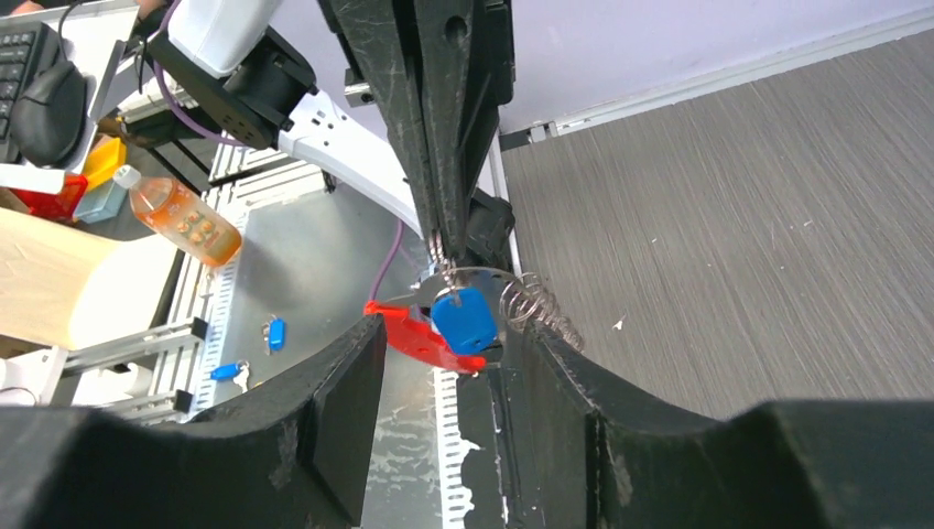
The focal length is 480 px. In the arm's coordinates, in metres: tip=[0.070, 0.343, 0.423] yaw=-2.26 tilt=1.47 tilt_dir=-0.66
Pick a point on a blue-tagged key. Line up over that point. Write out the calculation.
Blue-tagged key: at (463, 316)
Spot straight below the gripper: (573, 504)
Offset right in the picture ≈ -0.005 m
Offset up in the picture ≈ 0.019 m
Picture right, in the arm's axes = (cos(yaw), sin(yaw)) = (cos(-2.26), sin(-2.26)) = (-0.636, -0.772)
Picture up, in the arm's axes = (-sin(yaw), cos(yaw)) = (0.772, -0.636)
Move = offset right × picture right + offset up × picture up = -0.005 × (-0.636, -0.772) + 0.019 × (0.772, -0.636) = (0.018, -0.008) m
Goal = tip + move = (0.070, 0.343) + (0.018, -0.008) = (0.088, 0.335) m
Length of the move = √(0.018² + (-0.008)²) = 0.01970 m
Lined up before the move (within 0.02 m)? 0.01970 < 0.02, so yes
